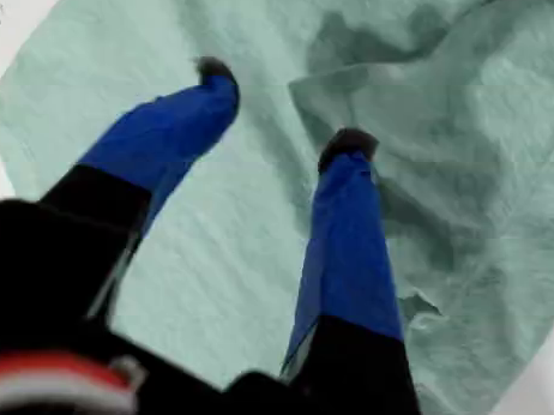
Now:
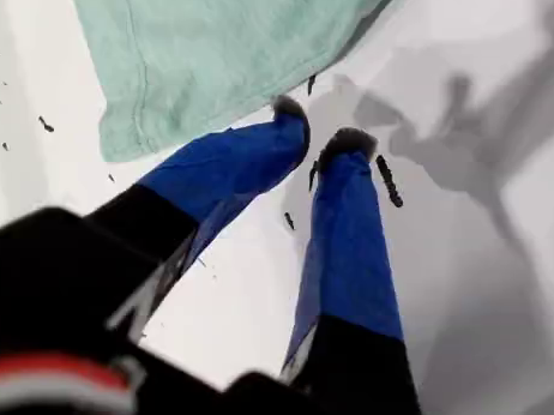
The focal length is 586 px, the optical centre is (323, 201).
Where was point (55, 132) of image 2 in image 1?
out of view
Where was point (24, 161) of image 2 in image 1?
out of view
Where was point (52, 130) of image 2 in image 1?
out of view
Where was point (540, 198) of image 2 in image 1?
out of view
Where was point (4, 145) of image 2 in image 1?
out of view
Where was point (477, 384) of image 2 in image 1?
out of view
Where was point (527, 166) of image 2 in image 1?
out of view
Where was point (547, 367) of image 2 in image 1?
out of view
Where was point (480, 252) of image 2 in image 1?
out of view
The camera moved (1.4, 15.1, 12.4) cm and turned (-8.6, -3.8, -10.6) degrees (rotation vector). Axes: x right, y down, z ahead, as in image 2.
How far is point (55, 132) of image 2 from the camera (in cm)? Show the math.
Same point in image 1: out of view, so can't triangulate
Estimated depth ≈ 25.9 cm
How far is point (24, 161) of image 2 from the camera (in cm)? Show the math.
Same point in image 1: out of view, so can't triangulate
Estimated depth ≈ 27.5 cm
